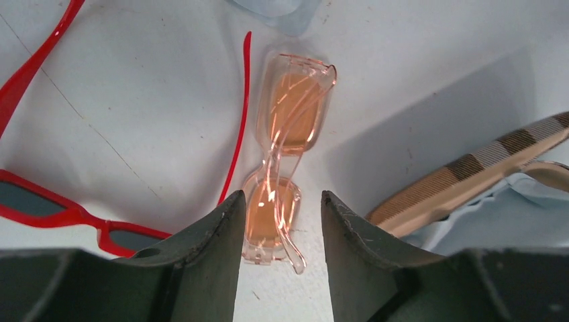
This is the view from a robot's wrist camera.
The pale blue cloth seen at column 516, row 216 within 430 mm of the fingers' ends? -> Yep.
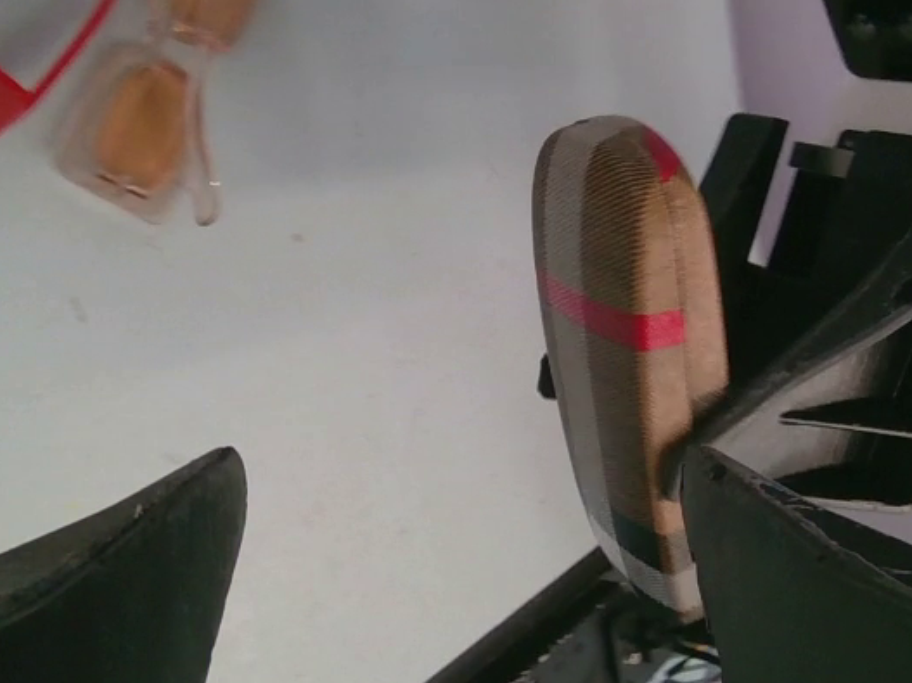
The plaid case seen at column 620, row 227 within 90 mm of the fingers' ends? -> Yep.
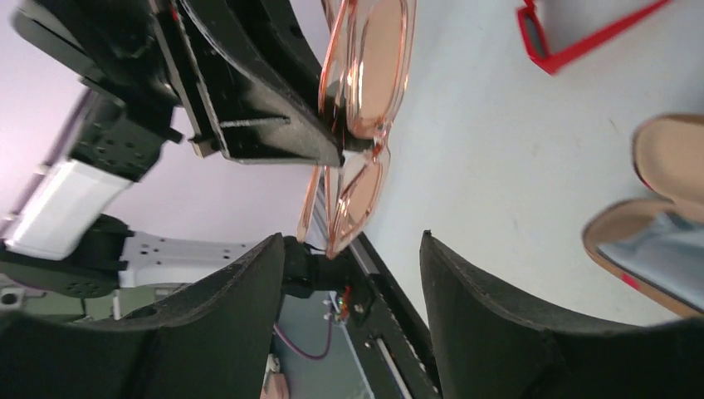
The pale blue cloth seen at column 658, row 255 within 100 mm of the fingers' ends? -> Nope.
